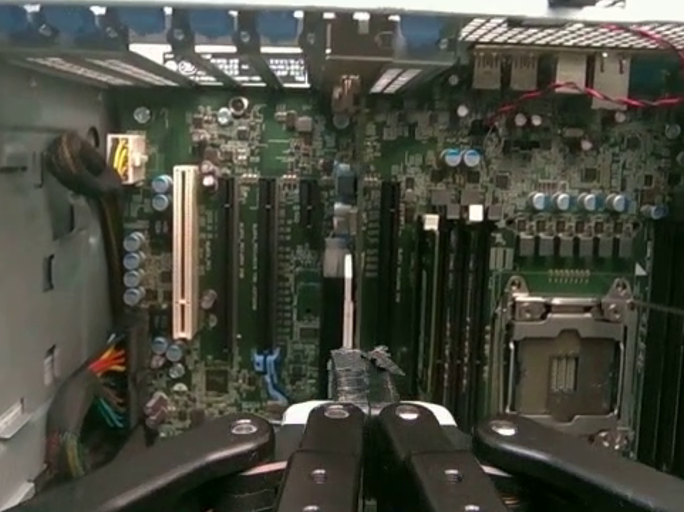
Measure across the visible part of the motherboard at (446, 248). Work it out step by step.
Real size: about 27.2 cm
Edges: (125, 238), (654, 256)
Apparent size = sqrt((654 - 125)^2 + (256 - 238)^2) = 529 px
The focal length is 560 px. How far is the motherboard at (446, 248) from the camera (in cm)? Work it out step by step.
Distance from the camera = focal length * real size / apparent size = 560 * 27.2 / 529 = 28.8 cm
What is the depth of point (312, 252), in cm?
28.8
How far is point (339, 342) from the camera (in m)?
0.211
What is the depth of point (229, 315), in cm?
28.0
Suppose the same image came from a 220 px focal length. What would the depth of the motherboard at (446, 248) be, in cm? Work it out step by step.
Distance from the camera = focal length * real size / apparent size = 220 * 27.2 / 529 = 11.3 cm
